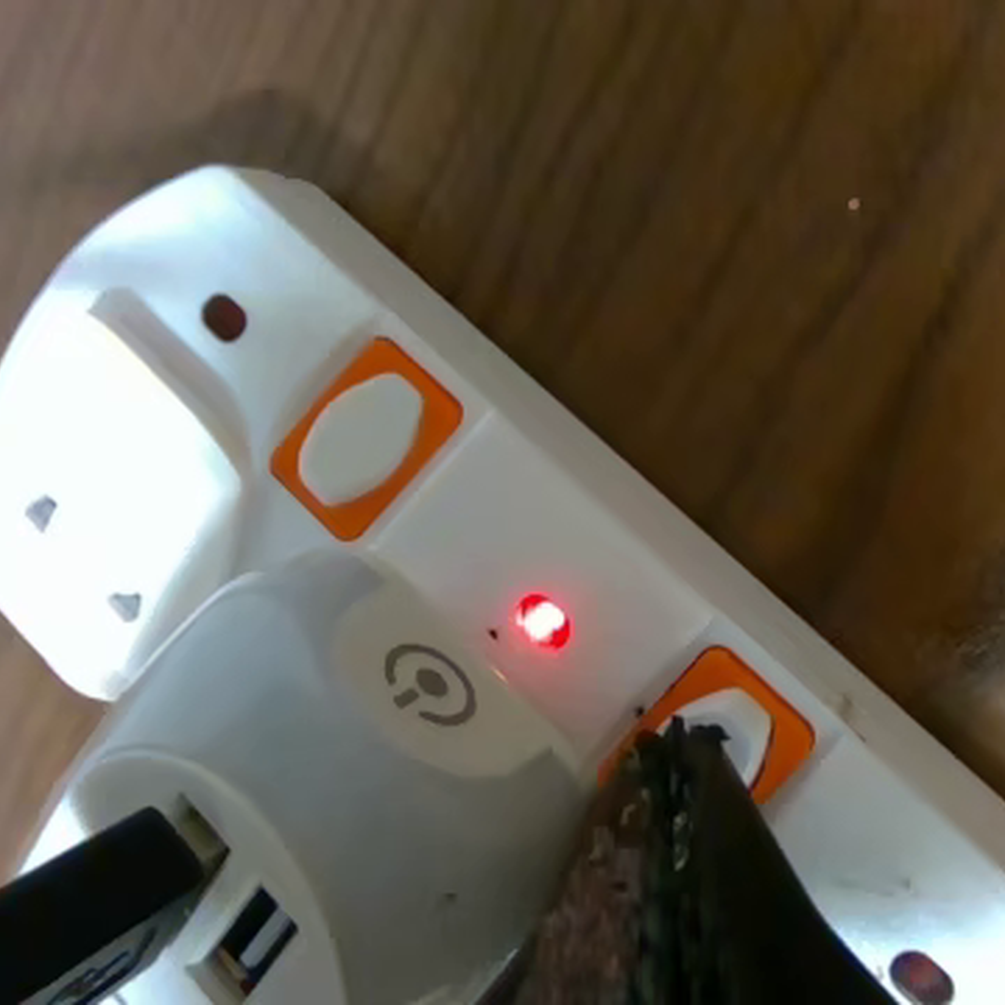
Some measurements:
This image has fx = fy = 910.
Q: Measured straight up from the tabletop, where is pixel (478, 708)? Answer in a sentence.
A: Its height is 4.3cm.
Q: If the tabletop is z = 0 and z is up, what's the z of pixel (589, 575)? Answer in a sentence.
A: Its height is 2.2cm.
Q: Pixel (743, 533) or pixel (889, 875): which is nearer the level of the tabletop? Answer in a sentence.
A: Pixel (743, 533) is lower.
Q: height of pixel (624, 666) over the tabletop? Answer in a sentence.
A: It's 2.3cm up.
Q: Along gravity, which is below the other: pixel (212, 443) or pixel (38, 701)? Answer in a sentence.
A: It's pixel (38, 701).
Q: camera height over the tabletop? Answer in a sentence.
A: The camera is at 11.3cm.
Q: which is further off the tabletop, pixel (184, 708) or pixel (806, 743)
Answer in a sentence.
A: Pixel (184, 708) is higher.
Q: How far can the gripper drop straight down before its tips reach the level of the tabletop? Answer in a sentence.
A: The drop is 3.1cm.
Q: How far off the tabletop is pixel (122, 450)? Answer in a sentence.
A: It's 3.2cm up.
